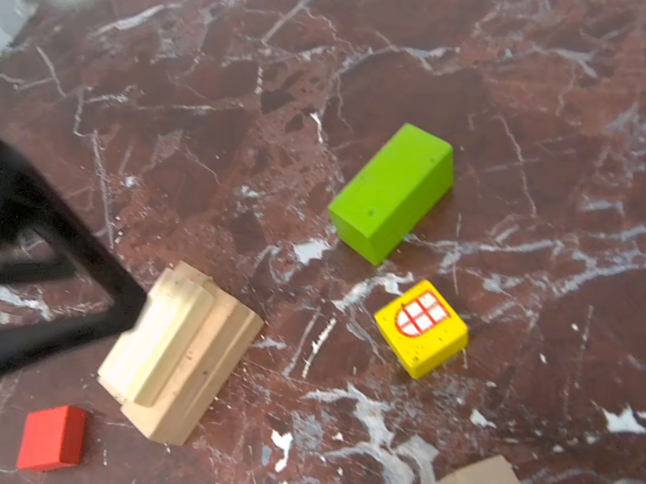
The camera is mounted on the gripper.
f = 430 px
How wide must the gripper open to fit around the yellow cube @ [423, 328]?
Approximately 30mm.

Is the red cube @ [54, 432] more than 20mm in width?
Yes.

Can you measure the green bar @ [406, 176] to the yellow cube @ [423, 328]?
Approximately 73mm.

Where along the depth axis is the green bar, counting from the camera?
Approximately 211mm.

